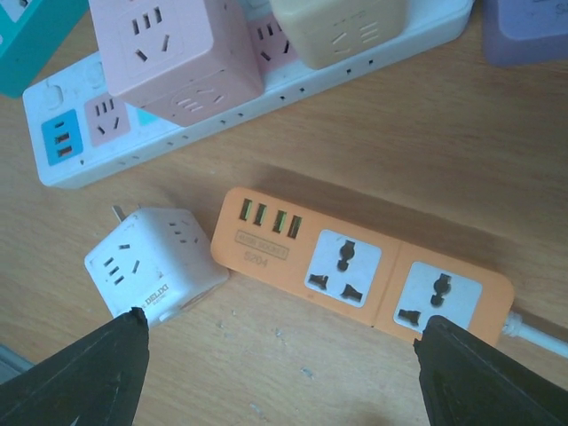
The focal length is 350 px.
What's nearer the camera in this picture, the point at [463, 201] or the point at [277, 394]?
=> the point at [463, 201]
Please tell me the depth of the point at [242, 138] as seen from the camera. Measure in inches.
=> roughly 9.4 inches
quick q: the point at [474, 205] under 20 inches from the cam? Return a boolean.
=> true
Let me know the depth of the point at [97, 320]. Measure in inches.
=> roughly 10.7 inches
